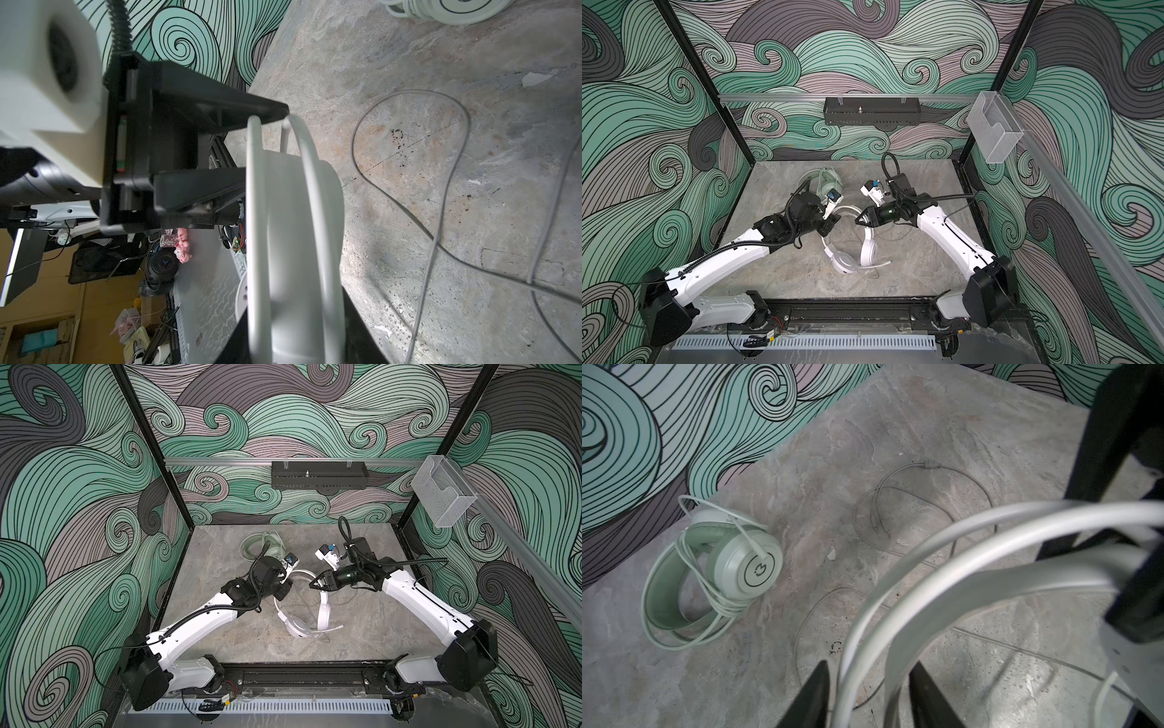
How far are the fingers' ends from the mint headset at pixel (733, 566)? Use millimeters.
247 mm
